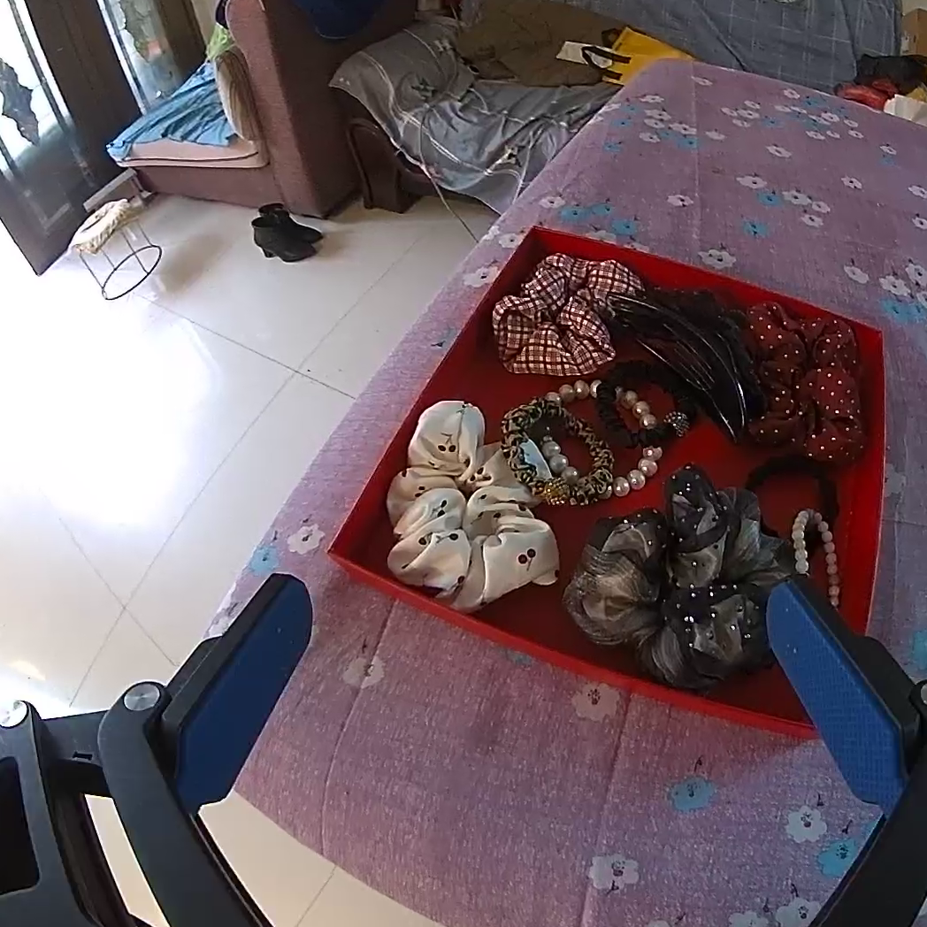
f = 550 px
If the arm must stay on the far side of the cream printed scrunchie near 473,542 from the grey tulle scrunchie near 679,582, which side of the cream printed scrunchie near 473,542 should it be on, left or right?
A. right
B. left
B
If the grey tulle scrunchie near 679,582 were turned to face toward the cream printed scrunchie near 473,542, which way would it face in the image, left or right?
A. left
B. right
A
